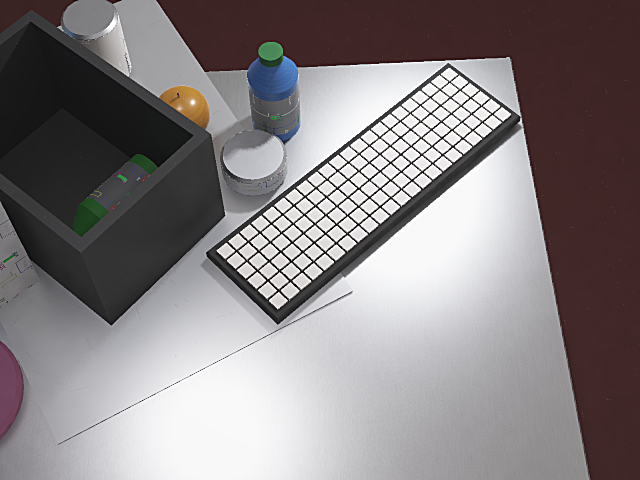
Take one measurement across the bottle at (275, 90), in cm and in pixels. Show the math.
Actual size: about 6.2 cm
Edge pixels: (249, 92), (298, 90)
Size in pixels = sqrt((298 - 249)^2 + (92 - 90)^2) = 49 px
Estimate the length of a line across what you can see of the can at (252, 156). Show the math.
Actual size: about 8.7 cm
Edge pixels: (249, 130), (258, 194)
Size in pixels = sqrt((258 - 249)^2 + (194 - 130)^2) = 65 px
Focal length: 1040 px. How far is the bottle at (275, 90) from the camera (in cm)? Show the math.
Depth = focal length * actual size / size in pixels = 1040 * 6.2 / 49 = 131.6 cm
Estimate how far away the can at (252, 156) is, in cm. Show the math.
Depth = focal length * actual size / size in pixels = 1040 * 8.7 / 65 = 139.2 cm
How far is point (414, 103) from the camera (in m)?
1.374
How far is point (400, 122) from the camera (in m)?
1.358
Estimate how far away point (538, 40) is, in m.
2.273
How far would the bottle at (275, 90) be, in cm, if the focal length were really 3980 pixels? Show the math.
Depth = focal length * actual size / size in pixels = 3980 * 6.2 / 49 = 503.6 cm
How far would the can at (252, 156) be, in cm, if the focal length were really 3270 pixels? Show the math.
Depth = focal length * actual size / size in pixels = 3270 * 8.7 / 65 = 437.7 cm
